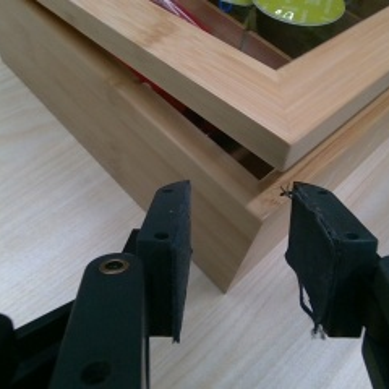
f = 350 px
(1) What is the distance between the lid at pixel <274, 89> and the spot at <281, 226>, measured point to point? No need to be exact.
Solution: 7 centimetres
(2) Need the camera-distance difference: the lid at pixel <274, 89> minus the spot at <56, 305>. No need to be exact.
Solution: -7 centimetres
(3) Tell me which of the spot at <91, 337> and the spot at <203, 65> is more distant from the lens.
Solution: the spot at <203, 65>
